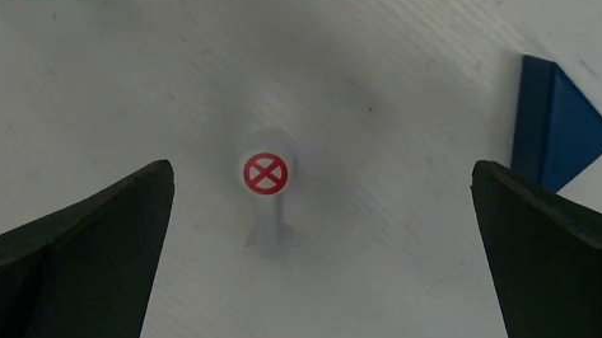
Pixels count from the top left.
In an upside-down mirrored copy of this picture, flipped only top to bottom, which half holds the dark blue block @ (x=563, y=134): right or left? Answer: right
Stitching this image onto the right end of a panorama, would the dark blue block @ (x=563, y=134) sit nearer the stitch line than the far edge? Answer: no
